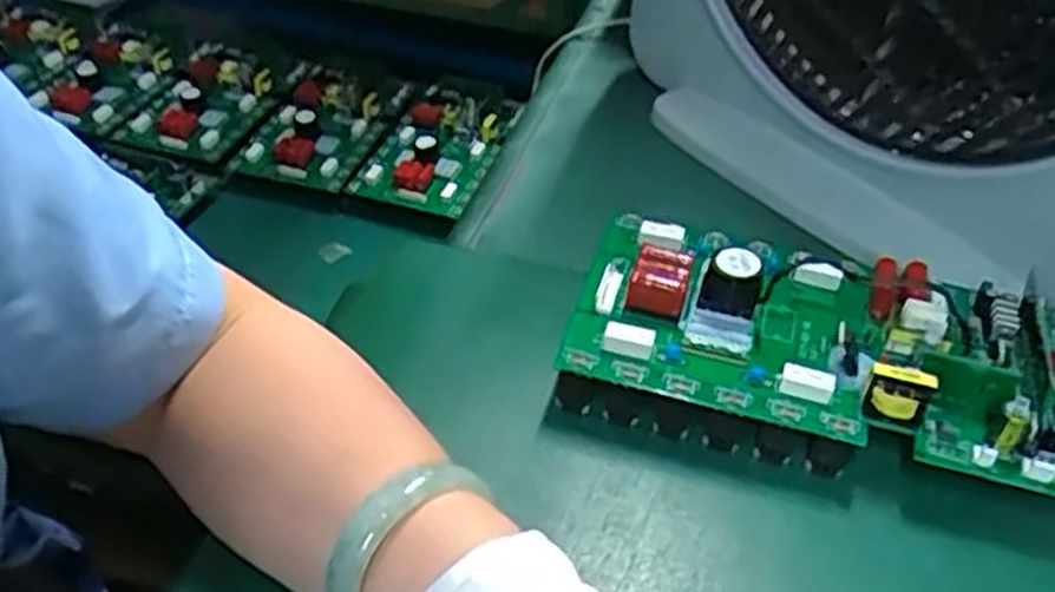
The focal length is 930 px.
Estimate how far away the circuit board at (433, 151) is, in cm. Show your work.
Endpoints: (345, 192), (523, 104)
Actual size ~ 21.3 cm
Size in pixels = sqrt((523 - 345)**2 + (192 - 104)**2) = 199 px
Distance = focal length * actual size / size in pixels = 930 * 21.3 / 199 = 99.5 cm
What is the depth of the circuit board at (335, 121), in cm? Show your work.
Endpoints: (235, 170), (414, 89)
Actual size ~ 21.5 cm
Size in pixels = sqrt((414 - 235)**2 + (170 - 89)**2) = 196 px
Distance = focal length * actual size / size in pixels = 930 * 21.5 / 196 = 102.0 cm
